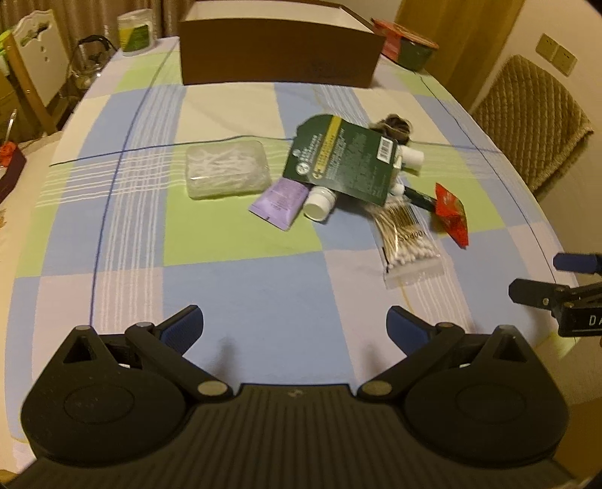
[INFO] distance camera to the small white-capped bottle located at (319,203): 263 mm
[INFO] camera range to the purple sachet located at (280,203): 275 mm
[INFO] distance from camera to the point at (360,272): 257 mm
[INFO] depth to the point at (345,8): 471 mm
[INFO] closer to camera (the point at (234,16) vs the dark green card pack located at (344,158)): The dark green card pack located at (344,158)
